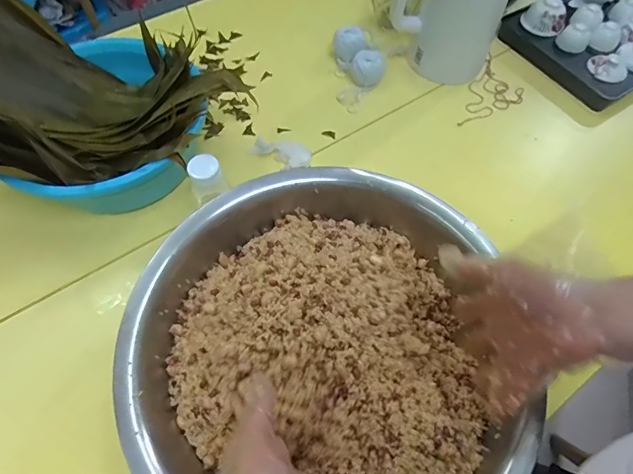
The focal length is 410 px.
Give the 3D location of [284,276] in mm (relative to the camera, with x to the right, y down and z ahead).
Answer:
(-33, 42, 426)

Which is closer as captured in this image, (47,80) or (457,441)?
(457,441)

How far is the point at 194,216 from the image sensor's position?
0.480 m

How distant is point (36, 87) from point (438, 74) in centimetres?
73.0

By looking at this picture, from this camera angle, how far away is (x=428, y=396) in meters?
0.395

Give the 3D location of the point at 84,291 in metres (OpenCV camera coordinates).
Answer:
(-0.349, 0.083, 0.616)

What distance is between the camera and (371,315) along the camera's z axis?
0.394 meters

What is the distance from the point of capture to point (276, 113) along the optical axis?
0.729 metres

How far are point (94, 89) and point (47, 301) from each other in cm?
32.3

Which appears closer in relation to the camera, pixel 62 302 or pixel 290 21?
pixel 62 302

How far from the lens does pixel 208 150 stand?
69.3 cm

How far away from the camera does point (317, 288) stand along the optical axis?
397 mm

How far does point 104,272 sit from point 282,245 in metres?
0.340

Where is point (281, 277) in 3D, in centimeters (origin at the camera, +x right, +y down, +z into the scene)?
(-3.7, 4.2, 42.7)

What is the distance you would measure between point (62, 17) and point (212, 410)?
1.610m

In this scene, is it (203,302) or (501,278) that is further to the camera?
(203,302)

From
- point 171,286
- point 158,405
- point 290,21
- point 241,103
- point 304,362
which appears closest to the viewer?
point 304,362

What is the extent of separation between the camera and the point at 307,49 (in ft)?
2.700

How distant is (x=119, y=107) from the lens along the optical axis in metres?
0.622

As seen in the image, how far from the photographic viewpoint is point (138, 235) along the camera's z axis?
25.73 inches

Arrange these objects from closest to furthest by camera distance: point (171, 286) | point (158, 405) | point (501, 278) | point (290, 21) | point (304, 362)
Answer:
point (501, 278) → point (304, 362) → point (158, 405) → point (171, 286) → point (290, 21)

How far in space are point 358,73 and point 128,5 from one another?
4.335 feet
